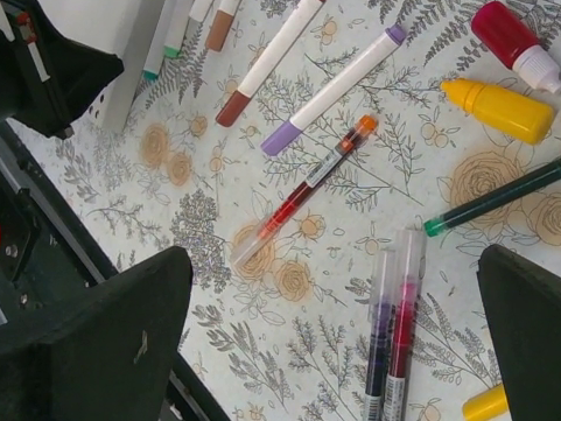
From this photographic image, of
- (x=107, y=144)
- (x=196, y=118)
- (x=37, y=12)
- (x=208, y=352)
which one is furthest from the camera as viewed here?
(x=107, y=144)

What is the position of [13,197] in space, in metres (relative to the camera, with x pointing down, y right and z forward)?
(-0.015, -0.294, 0.593)

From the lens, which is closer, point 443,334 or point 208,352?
point 443,334

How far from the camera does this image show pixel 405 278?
0.924 ft

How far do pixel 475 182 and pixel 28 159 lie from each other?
51.3cm

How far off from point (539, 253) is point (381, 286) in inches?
3.52

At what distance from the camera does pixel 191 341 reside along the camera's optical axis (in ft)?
1.316

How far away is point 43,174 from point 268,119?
1.065 feet

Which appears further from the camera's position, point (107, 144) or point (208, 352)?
point (107, 144)

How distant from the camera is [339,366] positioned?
314 millimetres

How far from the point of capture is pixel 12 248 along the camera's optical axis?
571 mm

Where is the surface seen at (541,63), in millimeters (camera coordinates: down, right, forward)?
(-72, 127, 231)

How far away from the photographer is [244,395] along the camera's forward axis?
36.4 cm

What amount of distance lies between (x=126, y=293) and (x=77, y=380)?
2.2 cm

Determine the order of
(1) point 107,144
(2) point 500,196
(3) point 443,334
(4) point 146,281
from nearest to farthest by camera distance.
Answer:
(4) point 146,281
(2) point 500,196
(3) point 443,334
(1) point 107,144

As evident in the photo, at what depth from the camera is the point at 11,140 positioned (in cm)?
62.8

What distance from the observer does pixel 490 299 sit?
0.134 metres

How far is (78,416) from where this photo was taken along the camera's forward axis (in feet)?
0.298

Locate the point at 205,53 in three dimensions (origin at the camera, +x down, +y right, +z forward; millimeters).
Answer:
(-128, -59, 414)

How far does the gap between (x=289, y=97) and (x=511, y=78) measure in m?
0.153

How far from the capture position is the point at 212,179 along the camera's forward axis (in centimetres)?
39.8

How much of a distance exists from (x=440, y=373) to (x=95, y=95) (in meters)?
0.336

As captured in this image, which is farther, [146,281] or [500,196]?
[500,196]
